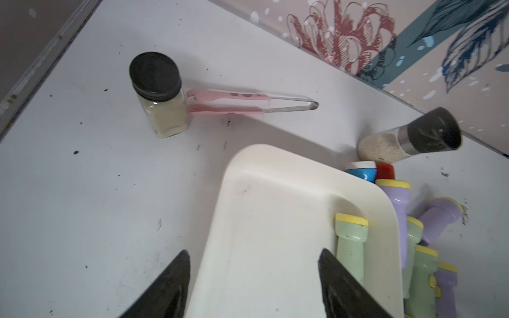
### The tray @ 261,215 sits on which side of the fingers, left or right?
The answer is right.

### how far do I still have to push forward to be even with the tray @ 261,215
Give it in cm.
13.6 centimeters in the pointing direction.

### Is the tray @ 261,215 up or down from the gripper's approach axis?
Move down.

